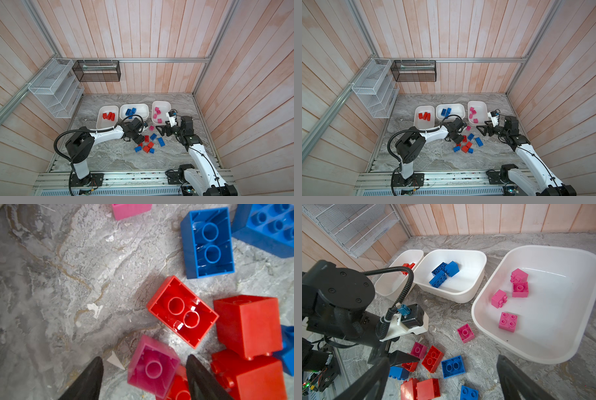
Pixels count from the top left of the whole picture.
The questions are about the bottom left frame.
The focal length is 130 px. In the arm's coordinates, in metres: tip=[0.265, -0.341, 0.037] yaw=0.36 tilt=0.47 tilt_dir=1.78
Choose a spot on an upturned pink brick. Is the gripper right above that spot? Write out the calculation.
Upturned pink brick: at (153, 367)
Spot straight below the gripper: (142, 360)
Offset right in the picture ~ 0.009 m
Offset up in the picture ~ -0.008 m
Picture right, in the arm's axes = (cos(yaw), sin(yaw)) = (cos(0.36), sin(0.36)) = (0.936, 0.352)
Picture up, in the arm's axes = (-sin(yaw), cos(yaw)) = (-0.352, 0.936)
Move = offset right * picture right + offset up * picture up = 0.009 * (0.936, 0.352) + (-0.008) * (-0.352, 0.936) = (0.011, -0.004) m
Target = tip + move = (0.265, -0.341) + (0.011, -0.004) = (0.276, -0.345) m
Length of the move = sqrt(0.011**2 + (-0.004)**2) = 0.012 m
Lined up (within 0.02 m)? 0.012 < 0.02, so yes
